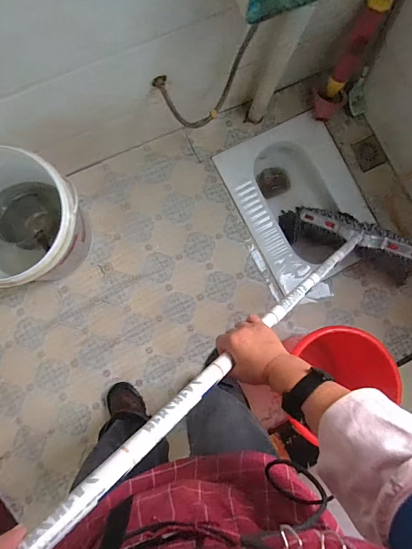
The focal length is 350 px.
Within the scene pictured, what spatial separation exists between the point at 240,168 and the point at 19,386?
39.47 inches

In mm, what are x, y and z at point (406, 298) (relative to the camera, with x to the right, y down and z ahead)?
(652, 78, 1152)

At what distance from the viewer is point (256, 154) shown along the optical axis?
3.943 ft

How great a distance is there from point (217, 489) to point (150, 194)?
0.912 metres

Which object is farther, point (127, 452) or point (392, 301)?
point (392, 301)

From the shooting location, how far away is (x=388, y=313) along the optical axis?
1.161 meters

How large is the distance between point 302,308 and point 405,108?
675 millimetres

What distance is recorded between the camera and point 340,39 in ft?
3.228

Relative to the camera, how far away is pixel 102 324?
3.716 ft

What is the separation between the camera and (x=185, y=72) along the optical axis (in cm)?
88.9

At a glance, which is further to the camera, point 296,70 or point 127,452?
point 296,70

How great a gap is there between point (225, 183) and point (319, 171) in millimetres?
326

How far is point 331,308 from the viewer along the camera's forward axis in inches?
46.24

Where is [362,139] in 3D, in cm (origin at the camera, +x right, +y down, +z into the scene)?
(52.8, -45.6, 120.1)

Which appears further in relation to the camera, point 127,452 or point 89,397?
point 89,397

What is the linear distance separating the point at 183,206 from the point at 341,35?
650 mm

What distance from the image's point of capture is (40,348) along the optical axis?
113.1 centimetres

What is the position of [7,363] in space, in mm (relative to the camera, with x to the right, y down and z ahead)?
(-631, 283, 1127)

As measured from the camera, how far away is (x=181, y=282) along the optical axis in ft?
3.788

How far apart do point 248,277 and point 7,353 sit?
0.809 m

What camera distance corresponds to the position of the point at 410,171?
1140 millimetres
